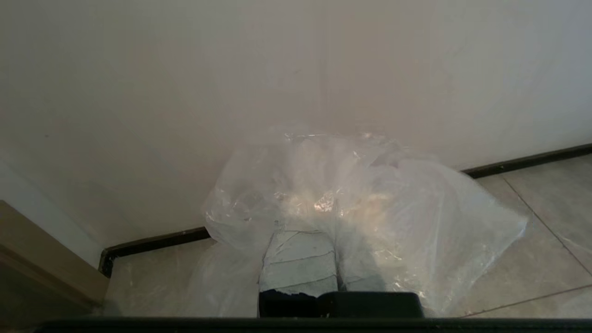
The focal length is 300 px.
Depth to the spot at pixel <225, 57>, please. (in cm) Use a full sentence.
The spot at pixel <225, 57> appears at a camera distance of 53.0 centimetres.

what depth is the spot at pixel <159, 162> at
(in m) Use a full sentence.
The spot at pixel <159, 162> sits 0.663 metres from the camera.

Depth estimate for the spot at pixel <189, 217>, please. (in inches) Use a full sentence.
The camera sees the spot at pixel <189, 217> at a depth of 32.1 inches.

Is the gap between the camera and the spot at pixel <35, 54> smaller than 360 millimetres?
No.

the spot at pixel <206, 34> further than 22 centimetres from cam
Yes.

